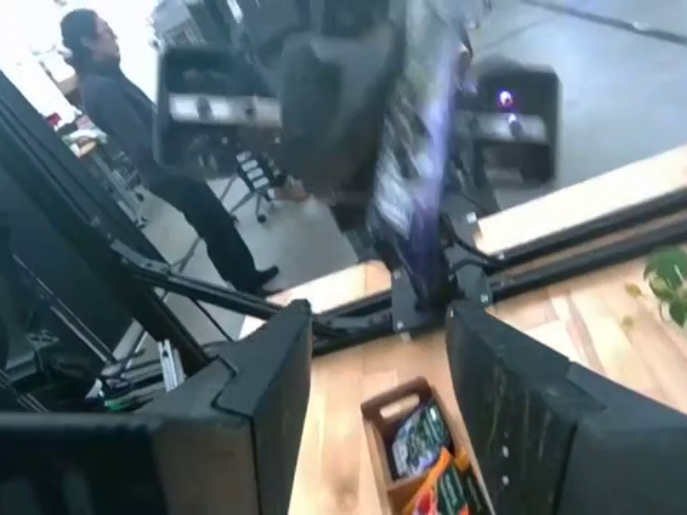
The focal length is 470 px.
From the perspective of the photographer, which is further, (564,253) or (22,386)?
(22,386)

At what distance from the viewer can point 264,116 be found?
21.0 cm

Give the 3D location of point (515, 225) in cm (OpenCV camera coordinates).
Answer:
(24.6, -4.6, 66.6)

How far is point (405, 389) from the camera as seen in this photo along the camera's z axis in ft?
1.454

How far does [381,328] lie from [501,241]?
0.691 feet

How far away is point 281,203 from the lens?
361.8 centimetres

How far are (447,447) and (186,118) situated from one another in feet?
1.049

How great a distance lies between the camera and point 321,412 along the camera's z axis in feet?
1.836

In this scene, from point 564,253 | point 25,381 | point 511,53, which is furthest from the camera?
point 511,53

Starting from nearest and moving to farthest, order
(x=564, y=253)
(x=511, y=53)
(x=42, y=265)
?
(x=564, y=253), (x=42, y=265), (x=511, y=53)

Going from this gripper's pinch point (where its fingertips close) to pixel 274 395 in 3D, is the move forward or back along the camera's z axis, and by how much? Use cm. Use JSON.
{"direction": "back", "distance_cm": 3.7}

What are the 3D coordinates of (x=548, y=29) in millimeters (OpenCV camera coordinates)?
(1786, -1984, 4035)

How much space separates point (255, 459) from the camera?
0.209ft

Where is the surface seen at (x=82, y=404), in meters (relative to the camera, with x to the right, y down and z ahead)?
(-0.433, 0.243, 0.762)

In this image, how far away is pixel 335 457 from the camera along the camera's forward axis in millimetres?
496

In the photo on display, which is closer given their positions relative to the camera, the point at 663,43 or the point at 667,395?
the point at 667,395

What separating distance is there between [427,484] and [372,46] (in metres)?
0.341

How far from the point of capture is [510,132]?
220 mm

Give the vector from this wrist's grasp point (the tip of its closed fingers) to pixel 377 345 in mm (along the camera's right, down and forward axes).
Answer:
(35, 96, 497)

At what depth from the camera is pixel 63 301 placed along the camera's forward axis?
266.2 cm

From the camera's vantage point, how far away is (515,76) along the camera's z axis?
22.2 cm

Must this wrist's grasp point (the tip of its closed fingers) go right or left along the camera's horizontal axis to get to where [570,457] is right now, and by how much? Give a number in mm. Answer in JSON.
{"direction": "right", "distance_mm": 22}

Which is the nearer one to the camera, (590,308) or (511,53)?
(590,308)

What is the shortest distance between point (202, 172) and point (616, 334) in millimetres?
432

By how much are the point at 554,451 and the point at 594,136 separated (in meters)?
2.675

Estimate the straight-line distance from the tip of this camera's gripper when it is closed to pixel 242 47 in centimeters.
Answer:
16.3

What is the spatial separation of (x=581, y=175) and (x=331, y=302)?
1834 millimetres
